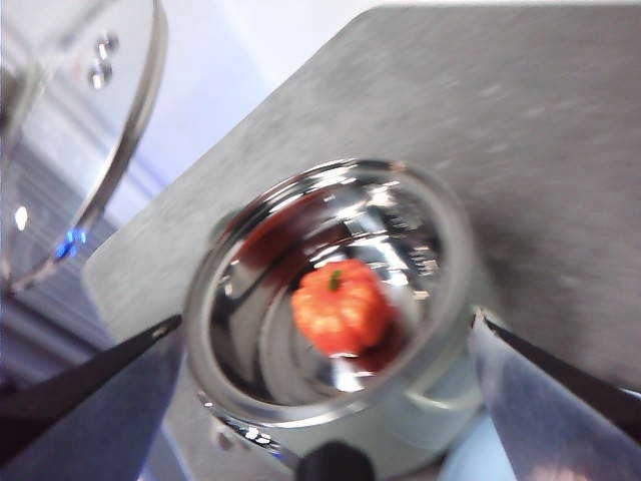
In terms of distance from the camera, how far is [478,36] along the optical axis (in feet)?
2.27

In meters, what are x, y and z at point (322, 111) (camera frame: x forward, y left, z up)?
(0.759, 0.011, 0.214)

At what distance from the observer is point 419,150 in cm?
58.5

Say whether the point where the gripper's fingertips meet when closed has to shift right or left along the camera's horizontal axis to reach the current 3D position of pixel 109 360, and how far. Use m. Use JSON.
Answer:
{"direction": "left", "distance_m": 0.047}

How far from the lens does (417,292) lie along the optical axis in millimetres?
411

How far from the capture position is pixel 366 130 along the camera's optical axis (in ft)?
2.18

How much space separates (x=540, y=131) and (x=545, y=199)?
0.10 meters

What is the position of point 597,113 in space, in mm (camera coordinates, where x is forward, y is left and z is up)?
(494, -293, 137)

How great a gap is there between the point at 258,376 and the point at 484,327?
295 millimetres

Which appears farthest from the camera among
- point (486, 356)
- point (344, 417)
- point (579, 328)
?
point (579, 328)

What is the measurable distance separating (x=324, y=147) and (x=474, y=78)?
0.23 meters

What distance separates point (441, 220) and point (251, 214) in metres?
0.17

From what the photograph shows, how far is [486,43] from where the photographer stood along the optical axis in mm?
670

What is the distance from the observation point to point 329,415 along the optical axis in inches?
10.25

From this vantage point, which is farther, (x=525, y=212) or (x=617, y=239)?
(x=525, y=212)

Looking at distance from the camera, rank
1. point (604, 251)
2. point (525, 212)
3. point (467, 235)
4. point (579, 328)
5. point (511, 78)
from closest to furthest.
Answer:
point (467, 235)
point (579, 328)
point (604, 251)
point (525, 212)
point (511, 78)

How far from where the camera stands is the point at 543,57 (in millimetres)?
592

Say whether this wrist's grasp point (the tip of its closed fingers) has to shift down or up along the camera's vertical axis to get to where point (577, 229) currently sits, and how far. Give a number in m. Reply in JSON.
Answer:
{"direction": "up", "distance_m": 0.034}

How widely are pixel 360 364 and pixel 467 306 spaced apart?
0.12 metres

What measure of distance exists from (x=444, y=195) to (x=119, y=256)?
0.60m

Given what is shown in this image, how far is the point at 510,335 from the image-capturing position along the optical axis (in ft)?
0.38

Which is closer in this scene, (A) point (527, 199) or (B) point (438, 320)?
(B) point (438, 320)

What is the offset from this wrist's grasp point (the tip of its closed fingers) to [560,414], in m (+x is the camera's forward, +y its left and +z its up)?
(-0.041, -0.048, -0.010)

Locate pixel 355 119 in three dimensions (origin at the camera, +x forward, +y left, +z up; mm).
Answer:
(698, -41, 185)

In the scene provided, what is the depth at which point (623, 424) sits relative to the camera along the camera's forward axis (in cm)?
7.8

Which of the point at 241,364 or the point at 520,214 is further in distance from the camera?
the point at 520,214

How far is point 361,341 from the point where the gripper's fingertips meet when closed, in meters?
0.23
